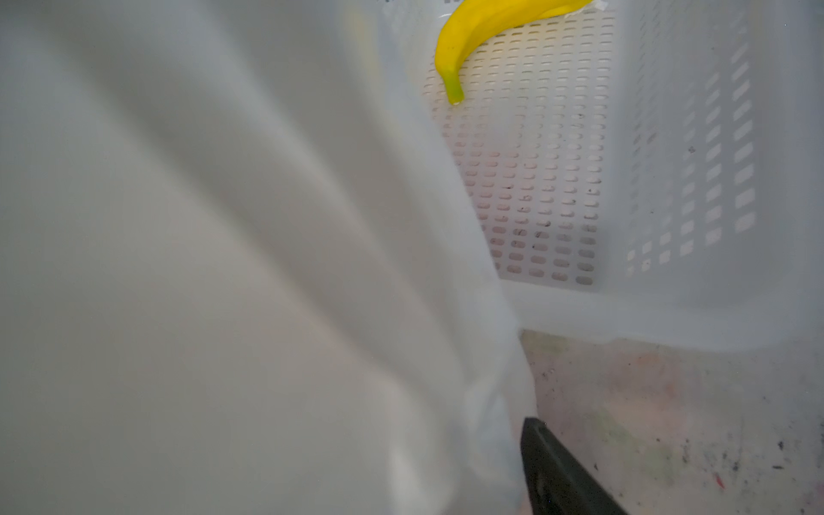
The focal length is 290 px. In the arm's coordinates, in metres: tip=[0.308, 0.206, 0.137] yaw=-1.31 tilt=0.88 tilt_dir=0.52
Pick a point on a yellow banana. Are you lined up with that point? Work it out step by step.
Yellow banana: at (479, 18)
Spot straight below the gripper: (467, 411)
Offset right in the picture ≈ 0.037 m
Offset up in the picture ≈ 0.309 m
Picture right, in the arm's axes = (cos(yaw), sin(yaw)) = (cos(-1.31), sin(-1.31)) = (0.258, -0.966)
Picture up, in the arm's axes = (-sin(yaw), cos(yaw)) = (0.966, 0.258)
Move = offset right × picture right + offset up × picture up = 0.037 × (0.258, -0.966) + 0.309 × (0.966, 0.258) = (0.308, 0.044) m
Target = tip + move = (0.308, 0.206) + (0.308, 0.044) = (0.616, 0.250) m
Distance to move = √(0.308² + 0.044²) = 0.311 m
Lined up (within 0.02 m)? 0.311 ≥ 0.02, so no
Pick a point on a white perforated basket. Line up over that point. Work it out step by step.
White perforated basket: at (633, 136)
Spot straight below the gripper: (467, 411)
Offset right in the picture ≈ 0.143 m
Offset up in the picture ≈ 0.185 m
Picture right, in the arm's axes = (cos(yaw), sin(yaw)) = (cos(-1.31), sin(-1.31)) = (0.258, -0.966)
Picture up, in the arm's axes = (-sin(yaw), cos(yaw)) = (0.966, 0.258)
Move = offset right × picture right + offset up × picture up = 0.143 × (0.258, -0.966) + 0.185 × (0.966, 0.258) = (0.216, -0.090) m
Target = tip + move = (0.308, 0.206) + (0.216, -0.090) = (0.524, 0.116) m
Distance to move = √(0.216² + (-0.090)²) = 0.234 m
Lined up before moving (within 0.02 m)? 0.234 ≥ 0.02, so no
